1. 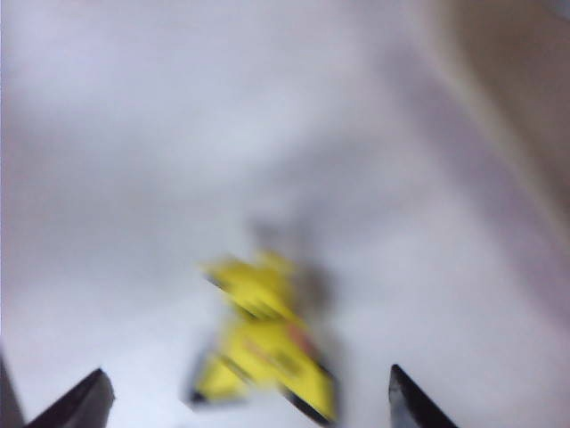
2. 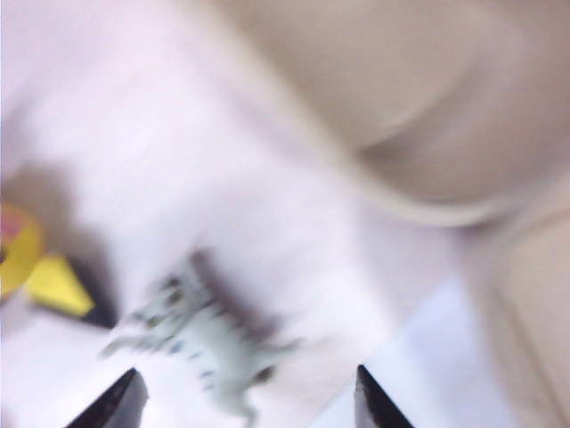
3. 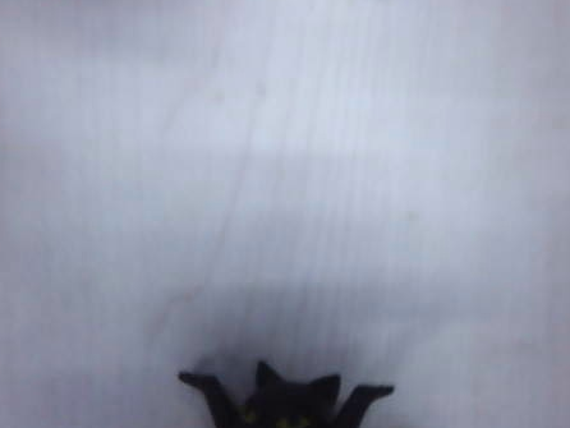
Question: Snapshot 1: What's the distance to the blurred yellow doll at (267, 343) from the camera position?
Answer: That's 150 mm.

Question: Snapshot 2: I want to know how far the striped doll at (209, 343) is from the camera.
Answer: Close to 152 mm.

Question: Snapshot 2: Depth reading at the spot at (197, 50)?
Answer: The camera is 149 mm from the spot at (197, 50).

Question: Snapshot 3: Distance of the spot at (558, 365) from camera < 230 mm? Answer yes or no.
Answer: yes

